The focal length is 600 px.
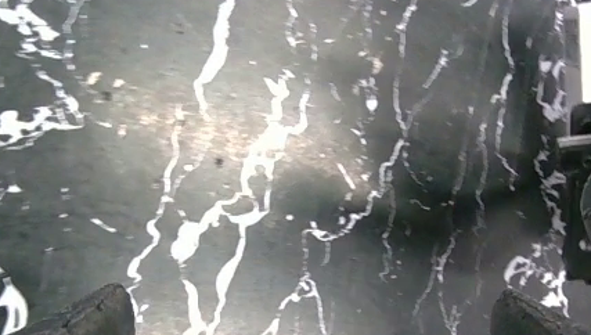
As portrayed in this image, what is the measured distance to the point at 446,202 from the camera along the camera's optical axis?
36.7cm

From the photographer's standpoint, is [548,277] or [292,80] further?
[548,277]

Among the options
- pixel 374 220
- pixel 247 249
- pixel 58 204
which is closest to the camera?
pixel 58 204

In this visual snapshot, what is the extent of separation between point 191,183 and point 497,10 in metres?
0.221

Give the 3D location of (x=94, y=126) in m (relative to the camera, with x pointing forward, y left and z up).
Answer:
(0.300, 0.098, 0.019)

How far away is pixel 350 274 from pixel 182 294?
0.320 ft

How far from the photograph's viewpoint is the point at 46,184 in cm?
29.1

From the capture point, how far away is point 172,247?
0.311 meters

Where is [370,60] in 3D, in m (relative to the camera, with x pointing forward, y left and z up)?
(0.351, -0.043, 0.061)

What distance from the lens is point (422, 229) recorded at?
361 mm

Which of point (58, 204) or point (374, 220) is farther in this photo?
point (374, 220)

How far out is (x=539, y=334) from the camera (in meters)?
0.115

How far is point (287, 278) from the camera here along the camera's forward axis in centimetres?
33.1

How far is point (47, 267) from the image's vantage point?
11.44 inches

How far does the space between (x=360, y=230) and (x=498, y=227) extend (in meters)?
0.099

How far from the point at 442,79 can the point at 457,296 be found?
135 millimetres

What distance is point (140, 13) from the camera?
0.308 meters

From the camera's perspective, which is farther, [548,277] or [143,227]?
[548,277]

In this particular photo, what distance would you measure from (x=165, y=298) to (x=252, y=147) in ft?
0.301

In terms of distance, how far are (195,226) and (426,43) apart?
0.175 m

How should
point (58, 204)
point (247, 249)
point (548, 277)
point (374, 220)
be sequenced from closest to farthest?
point (58, 204) < point (247, 249) < point (374, 220) < point (548, 277)

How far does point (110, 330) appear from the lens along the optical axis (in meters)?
0.135

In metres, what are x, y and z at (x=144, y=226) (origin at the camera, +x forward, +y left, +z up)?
(0.306, 0.076, -0.030)
